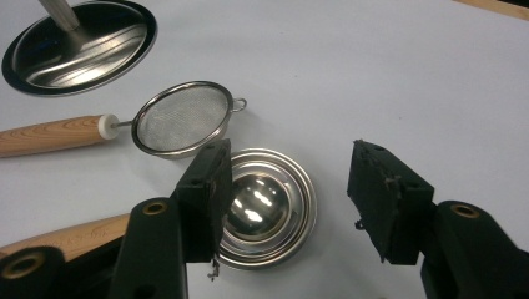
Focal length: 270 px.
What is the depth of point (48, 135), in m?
0.18
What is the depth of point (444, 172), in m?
0.18
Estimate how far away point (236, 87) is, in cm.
22.8
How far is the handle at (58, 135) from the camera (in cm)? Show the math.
Physical size ≈ 2.0 cm
Endpoints: (56, 121), (61, 149)
Size in pixels = √((61 − 56)² + (149 − 121)²) = 28 px
Distance from the camera = focal length × physical size ÷ size in pixels = 270 × 2.0 ÷ 28 = 19.3 cm
